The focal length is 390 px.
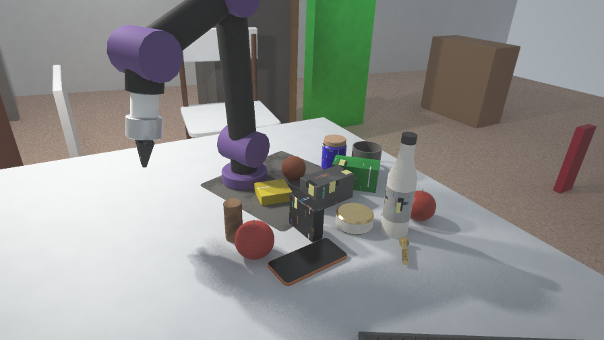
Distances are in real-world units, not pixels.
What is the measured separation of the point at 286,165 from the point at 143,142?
15.58 inches

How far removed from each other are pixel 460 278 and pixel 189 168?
75.7 cm

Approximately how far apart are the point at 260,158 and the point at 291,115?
172.0 centimetres

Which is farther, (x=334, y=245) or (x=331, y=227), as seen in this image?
(x=331, y=227)

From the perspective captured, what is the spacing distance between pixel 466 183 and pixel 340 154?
1560mm

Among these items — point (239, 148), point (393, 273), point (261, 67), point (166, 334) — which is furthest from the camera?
point (261, 67)

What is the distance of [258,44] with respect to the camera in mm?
2214

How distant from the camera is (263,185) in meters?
0.979

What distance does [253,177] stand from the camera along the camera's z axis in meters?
0.999

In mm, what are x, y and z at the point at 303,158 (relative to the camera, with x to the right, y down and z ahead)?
(5, -36, 1196)

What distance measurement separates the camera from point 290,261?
754 mm

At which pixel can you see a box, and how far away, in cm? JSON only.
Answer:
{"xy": [360, 171], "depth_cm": 99.9}

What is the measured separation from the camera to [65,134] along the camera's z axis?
59.97 inches

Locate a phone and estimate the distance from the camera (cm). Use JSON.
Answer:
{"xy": [306, 261], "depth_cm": 75.5}

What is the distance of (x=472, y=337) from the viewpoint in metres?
0.600

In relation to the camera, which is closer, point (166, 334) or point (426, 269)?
point (166, 334)

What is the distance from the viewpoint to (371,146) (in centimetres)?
112.0

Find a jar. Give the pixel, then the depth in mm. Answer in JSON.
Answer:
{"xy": [332, 149], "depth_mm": 1075}

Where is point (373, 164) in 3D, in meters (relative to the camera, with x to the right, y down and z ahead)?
(0.187, -0.015, 1.017)

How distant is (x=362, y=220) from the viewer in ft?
2.758
